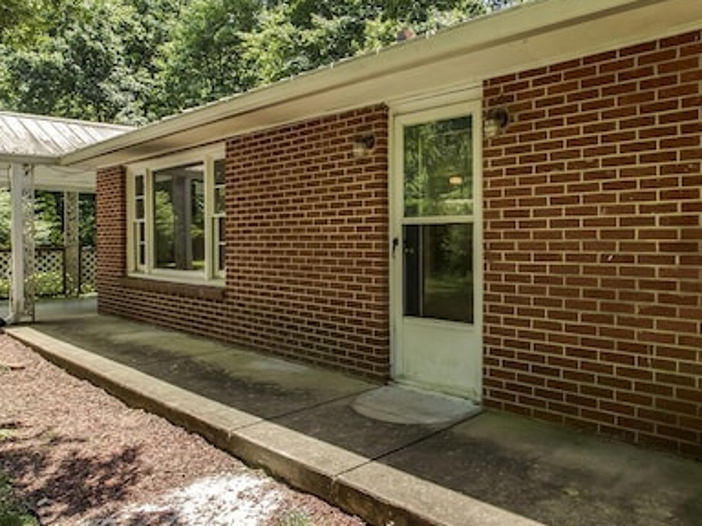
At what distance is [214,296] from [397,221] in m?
2.99

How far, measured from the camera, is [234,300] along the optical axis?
255 inches

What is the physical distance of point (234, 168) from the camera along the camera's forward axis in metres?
6.40

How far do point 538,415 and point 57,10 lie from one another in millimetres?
6302

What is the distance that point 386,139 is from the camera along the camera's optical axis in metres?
4.60

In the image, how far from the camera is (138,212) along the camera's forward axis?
28.4 ft

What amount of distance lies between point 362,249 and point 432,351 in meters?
1.06

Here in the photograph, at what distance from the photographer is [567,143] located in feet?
10.9

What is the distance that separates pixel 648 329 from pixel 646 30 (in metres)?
1.67

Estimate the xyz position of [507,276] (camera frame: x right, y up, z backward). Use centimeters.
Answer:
(108, -9, -376)

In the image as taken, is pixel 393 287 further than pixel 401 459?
Yes

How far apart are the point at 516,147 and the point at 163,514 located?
2.92 meters

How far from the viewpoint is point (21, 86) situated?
23.5m

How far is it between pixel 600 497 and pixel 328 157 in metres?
3.61

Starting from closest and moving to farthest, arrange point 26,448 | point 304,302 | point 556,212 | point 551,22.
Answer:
point 551,22 → point 556,212 → point 26,448 → point 304,302

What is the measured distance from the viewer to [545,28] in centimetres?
279

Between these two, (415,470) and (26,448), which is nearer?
(415,470)

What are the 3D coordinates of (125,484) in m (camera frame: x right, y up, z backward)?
(-1.22, -1.23, -3.42)

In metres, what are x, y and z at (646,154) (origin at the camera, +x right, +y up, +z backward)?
(1.67, 0.62, -2.96)

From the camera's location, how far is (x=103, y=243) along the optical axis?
939cm

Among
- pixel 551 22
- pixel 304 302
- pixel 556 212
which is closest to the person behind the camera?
pixel 551 22

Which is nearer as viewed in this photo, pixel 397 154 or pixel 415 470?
pixel 415 470

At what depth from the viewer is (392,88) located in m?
4.21
